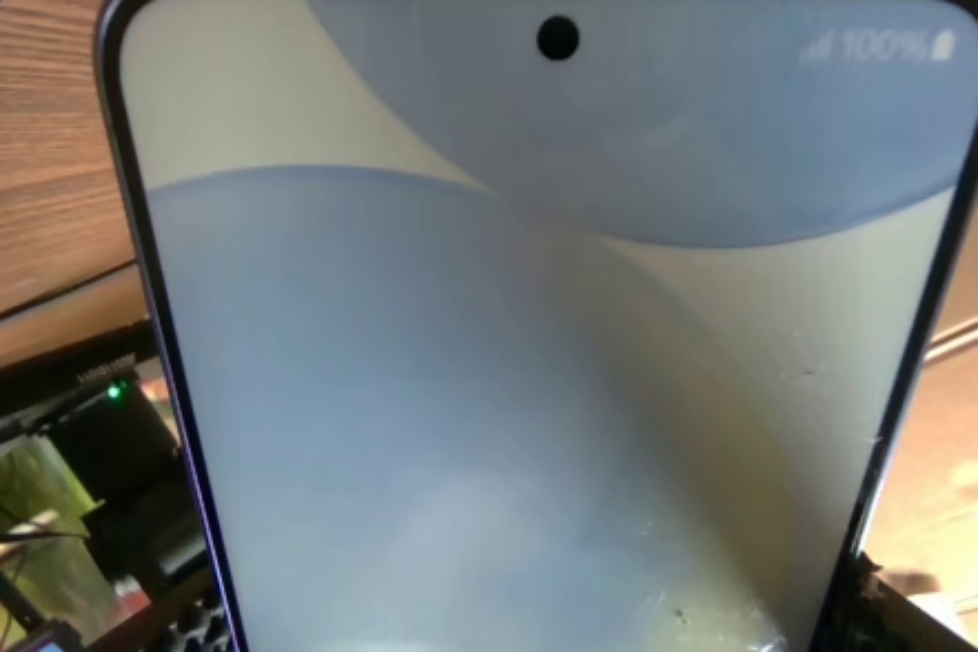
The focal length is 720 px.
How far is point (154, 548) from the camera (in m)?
0.419
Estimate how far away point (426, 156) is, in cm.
6.3
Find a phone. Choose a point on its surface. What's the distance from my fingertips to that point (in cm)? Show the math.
Where the fingertips would meet: at (491, 606), depth: about 9.5 cm
Phone: at (548, 202), depth: about 6.5 cm
Ahead = object depth - fingertip depth = 6.5 - 9.5 = -3.0 cm
Right of the fingertips: about 0.6 cm
Down from the fingertips: about -4.7 cm
Distance = sqrt(ahead^2 + right^2 + down^2) = sqrt((-3.0)^2 + 0.6^2 + (-4.7)^2) = 5.6 cm
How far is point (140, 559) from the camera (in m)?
0.417
